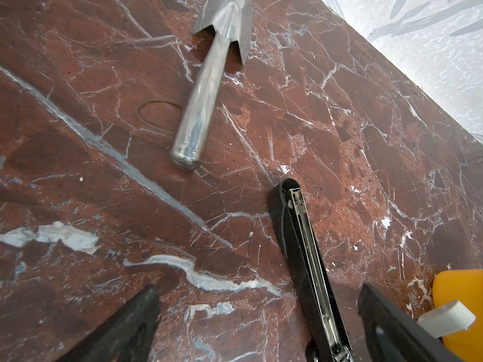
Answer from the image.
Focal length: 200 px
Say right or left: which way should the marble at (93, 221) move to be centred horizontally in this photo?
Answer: Right
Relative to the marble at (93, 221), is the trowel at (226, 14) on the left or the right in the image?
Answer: Right
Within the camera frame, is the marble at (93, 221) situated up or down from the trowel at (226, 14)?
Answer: Down
